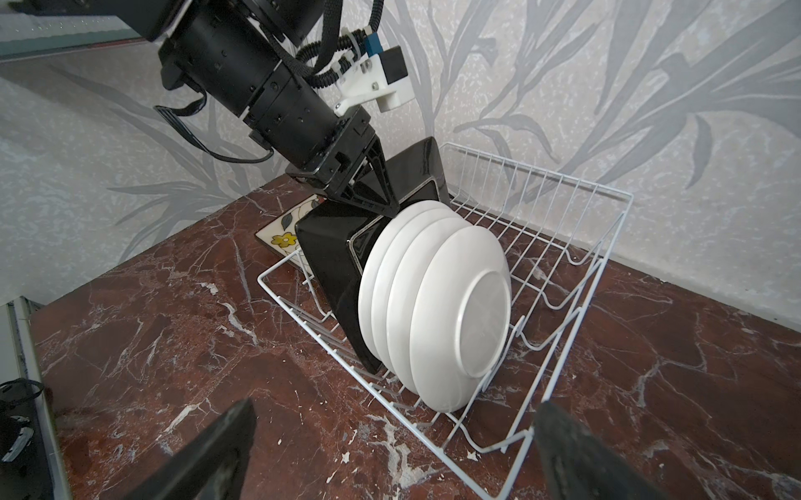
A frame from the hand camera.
Q: Find: distance between gripper tips and the square plate at (x=333, y=259).
A: Measured from the fingertips, the square plate at (x=333, y=259) is 20.0 centimeters away.
